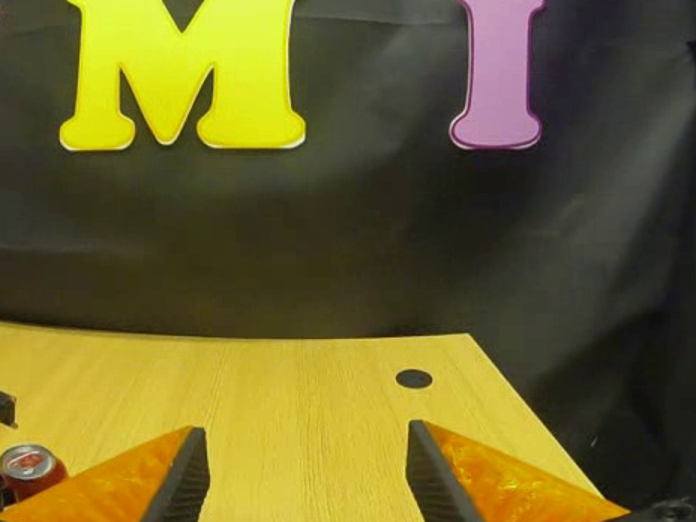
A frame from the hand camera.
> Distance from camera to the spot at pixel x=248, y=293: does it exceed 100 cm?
No.
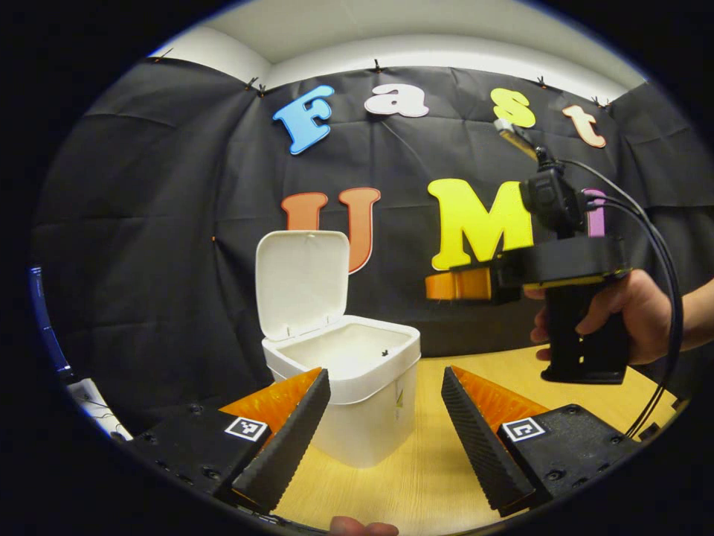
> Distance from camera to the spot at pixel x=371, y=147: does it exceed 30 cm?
Yes.
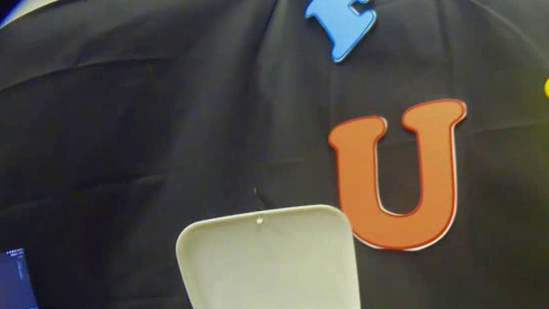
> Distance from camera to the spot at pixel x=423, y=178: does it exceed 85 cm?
No.
